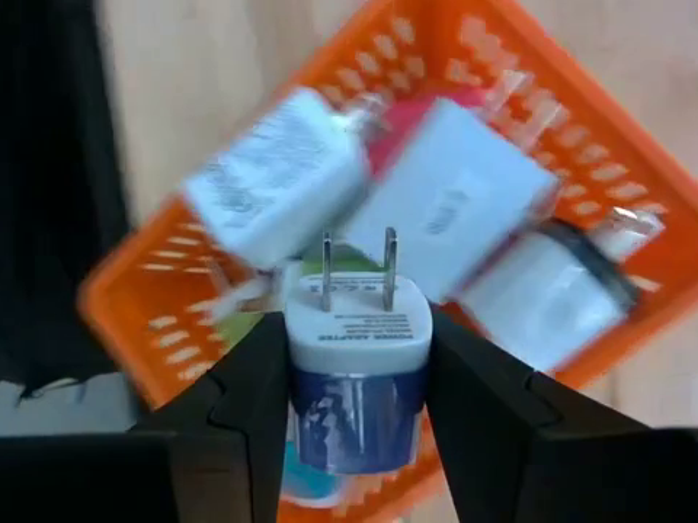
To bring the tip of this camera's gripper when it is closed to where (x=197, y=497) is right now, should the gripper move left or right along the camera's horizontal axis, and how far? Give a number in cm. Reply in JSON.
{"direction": "left", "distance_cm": 1.8}

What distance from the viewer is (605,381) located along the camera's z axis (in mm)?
182

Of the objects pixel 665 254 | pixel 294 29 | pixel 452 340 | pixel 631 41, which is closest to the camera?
pixel 452 340

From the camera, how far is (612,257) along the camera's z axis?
12.9cm

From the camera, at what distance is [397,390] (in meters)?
0.090

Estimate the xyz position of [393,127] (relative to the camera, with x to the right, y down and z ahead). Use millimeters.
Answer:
(13, -42, 147)

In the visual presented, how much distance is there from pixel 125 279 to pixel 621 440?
0.519 feet

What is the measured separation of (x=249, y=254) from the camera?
13.8 cm

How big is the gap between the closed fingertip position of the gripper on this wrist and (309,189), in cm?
4.6

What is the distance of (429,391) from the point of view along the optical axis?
9.5 centimetres

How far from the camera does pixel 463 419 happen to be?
3.19 inches

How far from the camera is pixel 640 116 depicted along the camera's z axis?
17.4 cm

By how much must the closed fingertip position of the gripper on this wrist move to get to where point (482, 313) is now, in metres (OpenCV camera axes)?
(0.032, -0.004, 0.021)

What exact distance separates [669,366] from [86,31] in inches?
12.06

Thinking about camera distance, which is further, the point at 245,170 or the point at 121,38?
the point at 121,38

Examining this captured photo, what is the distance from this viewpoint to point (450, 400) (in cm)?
8.6

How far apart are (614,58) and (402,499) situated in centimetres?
16.8

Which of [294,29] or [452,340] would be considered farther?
[294,29]

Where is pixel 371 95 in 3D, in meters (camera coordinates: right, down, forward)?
(0.007, -0.054, 0.154)

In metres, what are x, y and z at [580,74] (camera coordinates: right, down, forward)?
(0.061, -0.050, 0.128)

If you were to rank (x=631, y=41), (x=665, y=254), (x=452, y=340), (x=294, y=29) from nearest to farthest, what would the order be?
(x=452, y=340) < (x=665, y=254) < (x=631, y=41) < (x=294, y=29)

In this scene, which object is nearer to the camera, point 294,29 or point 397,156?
point 397,156

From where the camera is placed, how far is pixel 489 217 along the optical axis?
0.441 feet

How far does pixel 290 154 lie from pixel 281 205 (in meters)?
0.015

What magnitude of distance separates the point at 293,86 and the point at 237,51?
0.081 metres

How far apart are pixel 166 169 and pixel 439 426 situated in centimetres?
17.4

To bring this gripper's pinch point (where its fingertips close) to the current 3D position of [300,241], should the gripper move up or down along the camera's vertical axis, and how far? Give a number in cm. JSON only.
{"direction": "up", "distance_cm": 2.4}
